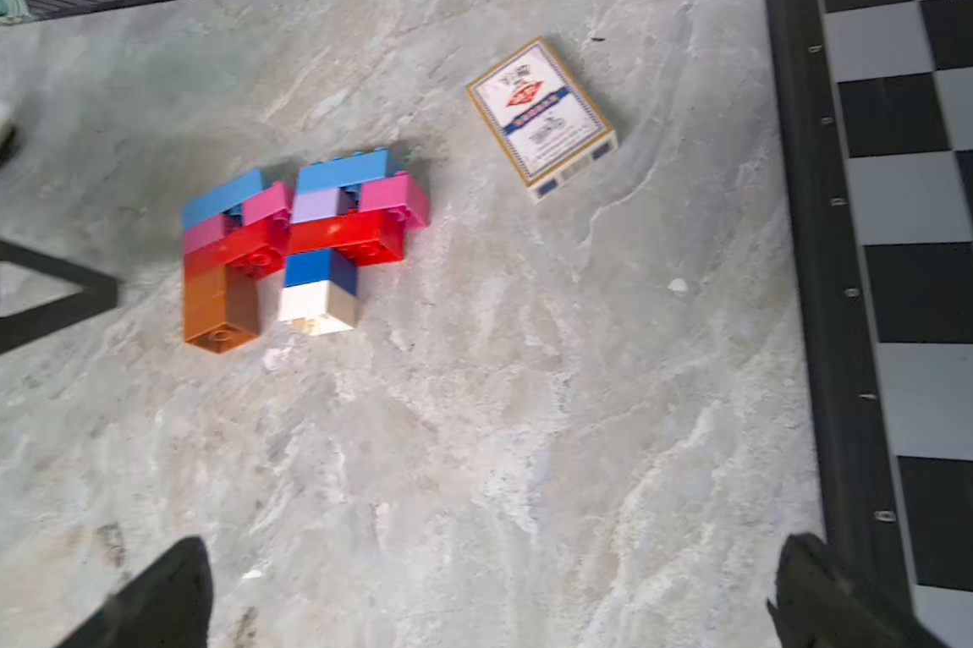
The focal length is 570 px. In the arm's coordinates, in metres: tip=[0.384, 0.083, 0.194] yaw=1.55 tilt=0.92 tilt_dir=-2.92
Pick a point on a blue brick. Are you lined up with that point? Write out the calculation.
Blue brick: at (229, 195)
Spot straight below the gripper: (614, 535)
Offset right in the image: about -0.237 m
Offset up in the image: about 0.188 m
Image right, in the arm's axes = (cos(yaw), sin(yaw)) = (cos(1.55), sin(1.55)) = (0.021, 1.000)
Image up, in the arm's axes = (-sin(yaw), cos(yaw)) = (-1.000, 0.021)
Move = offset right * image right + offset up * image up = -0.237 * (0.021, 1.000) + 0.188 * (-1.000, 0.021) = (-0.193, -0.233) m
Target = tip + move = (0.384, 0.083) + (-0.193, -0.233) = (0.191, -0.150) m
Distance to move = sqrt((-0.193)^2 + (-0.233)^2) = 0.303 m
Lined up (within 0.02 m)? 0.303 >= 0.02, so no
